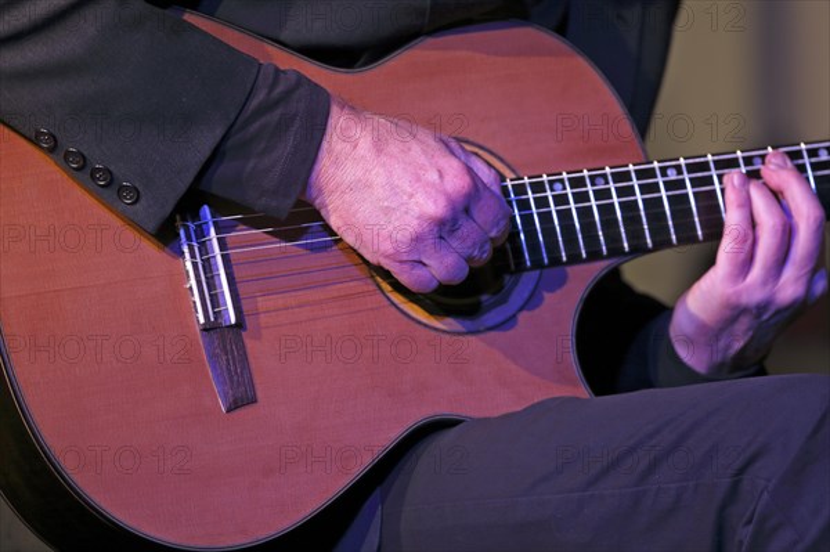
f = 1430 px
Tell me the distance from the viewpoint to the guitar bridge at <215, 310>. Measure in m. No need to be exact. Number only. 0.96
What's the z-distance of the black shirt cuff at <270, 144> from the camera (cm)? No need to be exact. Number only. 96
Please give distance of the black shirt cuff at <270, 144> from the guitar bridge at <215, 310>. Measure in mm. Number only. 117
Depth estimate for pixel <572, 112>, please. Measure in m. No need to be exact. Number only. 1.09
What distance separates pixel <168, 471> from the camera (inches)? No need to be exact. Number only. 37
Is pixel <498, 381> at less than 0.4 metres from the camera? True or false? false
